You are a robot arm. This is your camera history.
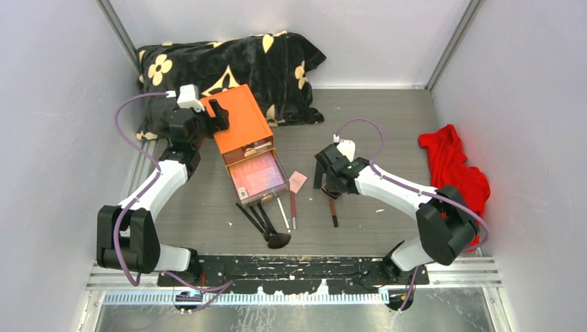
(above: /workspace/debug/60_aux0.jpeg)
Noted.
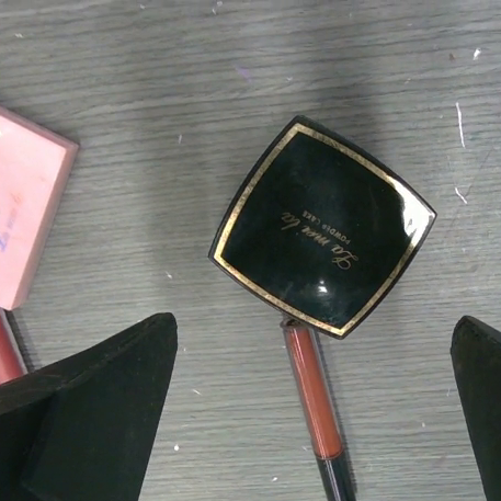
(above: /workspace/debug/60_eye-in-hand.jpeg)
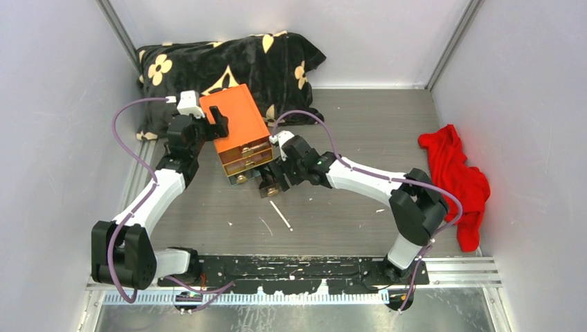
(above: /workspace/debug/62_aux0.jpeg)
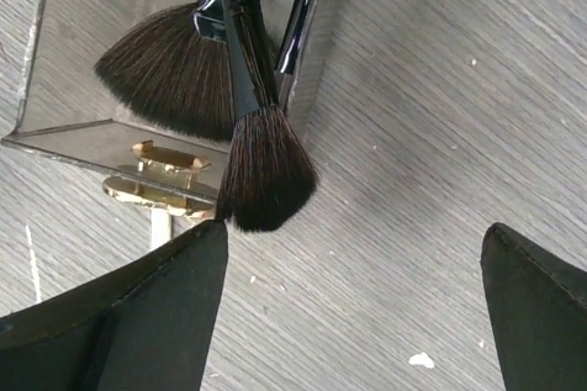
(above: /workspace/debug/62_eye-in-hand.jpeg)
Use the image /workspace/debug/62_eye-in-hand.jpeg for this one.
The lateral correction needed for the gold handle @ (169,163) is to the left.
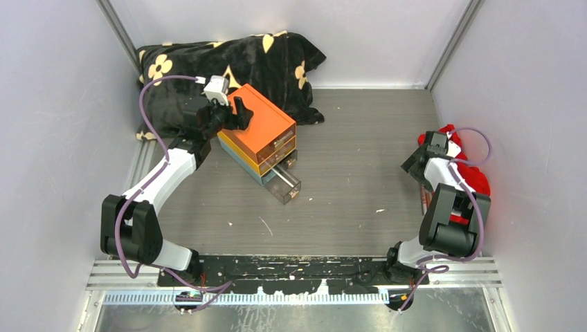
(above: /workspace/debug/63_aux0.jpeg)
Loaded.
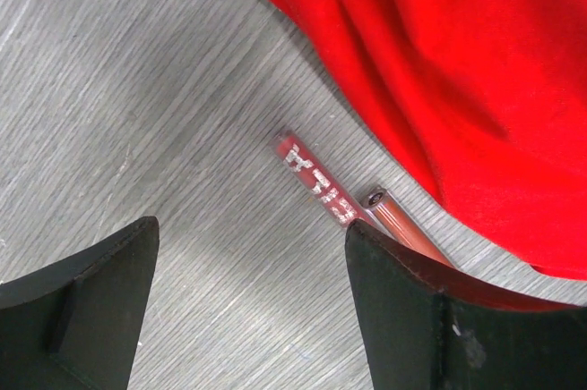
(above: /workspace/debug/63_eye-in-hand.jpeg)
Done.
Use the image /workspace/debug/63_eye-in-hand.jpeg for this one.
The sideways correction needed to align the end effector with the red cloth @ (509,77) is 3in right.
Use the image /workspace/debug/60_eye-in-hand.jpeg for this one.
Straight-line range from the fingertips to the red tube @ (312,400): 3in.
